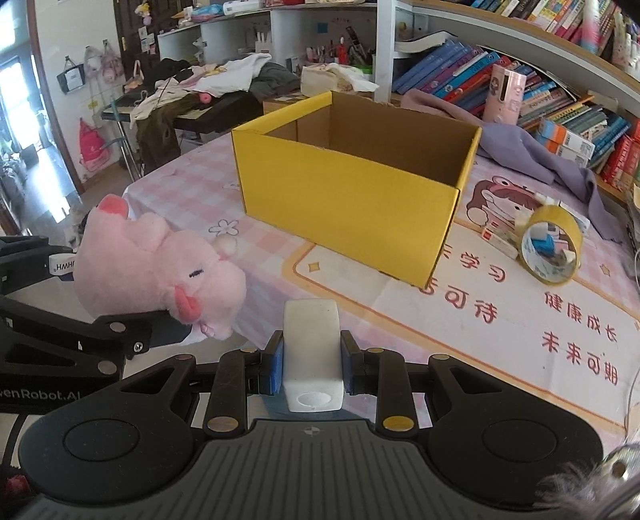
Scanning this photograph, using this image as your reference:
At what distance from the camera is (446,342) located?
0.244 metres

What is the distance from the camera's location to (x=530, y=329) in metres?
0.245

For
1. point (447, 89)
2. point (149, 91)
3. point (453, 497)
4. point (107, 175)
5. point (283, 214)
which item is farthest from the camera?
point (107, 175)

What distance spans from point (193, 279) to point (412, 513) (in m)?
0.129

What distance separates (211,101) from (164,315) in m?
0.819

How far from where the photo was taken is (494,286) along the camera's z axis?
28.6 centimetres

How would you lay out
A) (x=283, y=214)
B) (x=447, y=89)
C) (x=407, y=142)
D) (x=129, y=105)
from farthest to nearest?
(x=129, y=105) → (x=447, y=89) → (x=407, y=142) → (x=283, y=214)

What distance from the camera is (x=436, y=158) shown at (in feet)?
1.263

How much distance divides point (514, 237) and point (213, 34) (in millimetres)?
1290

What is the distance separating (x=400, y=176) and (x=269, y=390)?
189 millimetres

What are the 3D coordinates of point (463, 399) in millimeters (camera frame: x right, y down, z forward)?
(38, 33, 62)

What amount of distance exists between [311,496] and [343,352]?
8.2cm

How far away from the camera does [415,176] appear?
213 millimetres

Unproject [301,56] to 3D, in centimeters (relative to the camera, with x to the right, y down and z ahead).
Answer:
(-3.0, -74.4, 86.8)

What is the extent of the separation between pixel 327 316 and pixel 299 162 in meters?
0.181

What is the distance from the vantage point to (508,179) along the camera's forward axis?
46.2 centimetres

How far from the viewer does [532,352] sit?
0.226 meters

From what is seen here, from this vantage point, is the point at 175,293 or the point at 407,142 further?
the point at 407,142

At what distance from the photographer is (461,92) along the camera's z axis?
583 millimetres

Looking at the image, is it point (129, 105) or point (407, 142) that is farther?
point (129, 105)

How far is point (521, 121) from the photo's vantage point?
53.4 cm

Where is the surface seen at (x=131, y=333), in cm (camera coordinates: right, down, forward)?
(-7.3, 2.7, 10.4)

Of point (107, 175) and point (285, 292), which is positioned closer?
point (285, 292)
